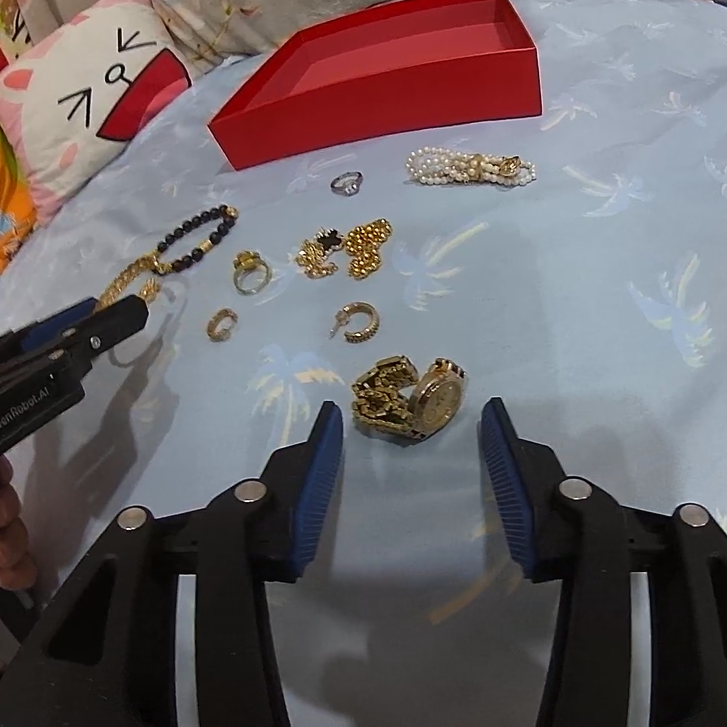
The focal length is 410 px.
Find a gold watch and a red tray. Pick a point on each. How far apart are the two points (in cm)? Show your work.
Gold watch: at (379, 405), depth ~ 13.4 cm
Red tray: at (284, 110), depth ~ 24.9 cm
Offset across the image ~ 18.8 cm
Depth offset = 24.9 - 13.4 = 11.5 cm
Straight-line distance = sqrt(offset across the image**2 + depth offset**2) = sqrt(18.8**2 + 11.5**2) = 22.0 cm
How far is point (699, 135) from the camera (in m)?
0.195
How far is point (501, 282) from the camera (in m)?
0.164
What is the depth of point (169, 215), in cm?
28.6
